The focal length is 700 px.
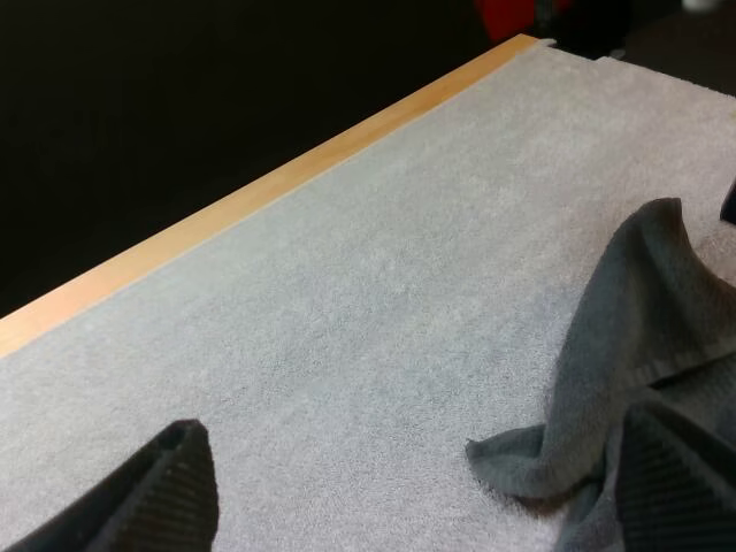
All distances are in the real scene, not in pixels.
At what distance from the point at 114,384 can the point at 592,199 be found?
44.2 centimetres

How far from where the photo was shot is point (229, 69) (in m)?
0.83

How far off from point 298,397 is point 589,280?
0.802 feet

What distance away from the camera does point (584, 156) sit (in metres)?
0.68

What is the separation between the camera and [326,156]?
2.535 ft

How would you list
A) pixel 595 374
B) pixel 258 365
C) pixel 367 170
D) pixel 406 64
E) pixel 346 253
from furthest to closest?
pixel 406 64, pixel 367 170, pixel 346 253, pixel 258 365, pixel 595 374

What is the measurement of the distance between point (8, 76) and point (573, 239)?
59.6 centimetres

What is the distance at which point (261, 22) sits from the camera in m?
0.83

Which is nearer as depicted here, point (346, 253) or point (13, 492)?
point (13, 492)

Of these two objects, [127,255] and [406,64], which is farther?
[406,64]

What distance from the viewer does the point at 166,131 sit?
2.670ft

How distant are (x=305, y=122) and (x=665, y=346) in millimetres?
502

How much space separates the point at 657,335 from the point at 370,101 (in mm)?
507

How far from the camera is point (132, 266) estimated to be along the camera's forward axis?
0.69m

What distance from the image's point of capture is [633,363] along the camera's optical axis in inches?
18.81

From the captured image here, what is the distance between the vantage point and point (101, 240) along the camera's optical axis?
748 mm

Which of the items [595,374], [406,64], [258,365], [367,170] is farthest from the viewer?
[406,64]

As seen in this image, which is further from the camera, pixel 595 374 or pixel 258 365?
pixel 258 365

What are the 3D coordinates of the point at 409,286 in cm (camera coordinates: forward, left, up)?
(59.5, -2.3, 0.1)

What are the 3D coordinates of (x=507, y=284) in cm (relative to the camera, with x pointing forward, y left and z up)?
(57.4, -10.3, 0.3)

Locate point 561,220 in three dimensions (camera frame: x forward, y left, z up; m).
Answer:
(0.620, -0.158, 0.060)

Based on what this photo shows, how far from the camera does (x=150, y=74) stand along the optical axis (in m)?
0.79

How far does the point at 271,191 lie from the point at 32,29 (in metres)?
0.30
